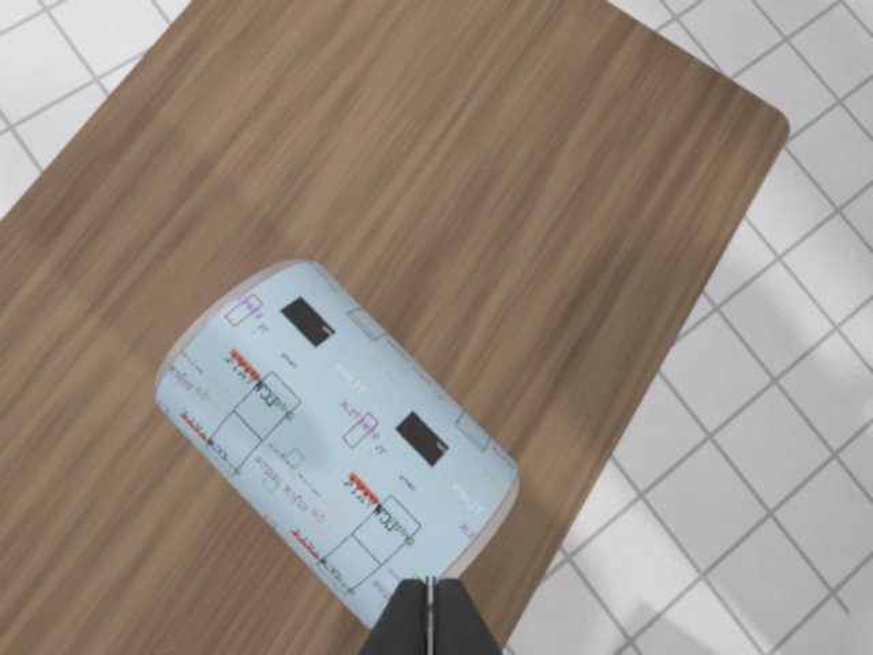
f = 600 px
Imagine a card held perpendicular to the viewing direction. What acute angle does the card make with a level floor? 12 deg.
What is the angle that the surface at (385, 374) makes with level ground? 40 deg.
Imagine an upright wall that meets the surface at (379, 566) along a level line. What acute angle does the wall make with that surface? 62 deg.
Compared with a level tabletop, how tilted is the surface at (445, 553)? 0 deg.
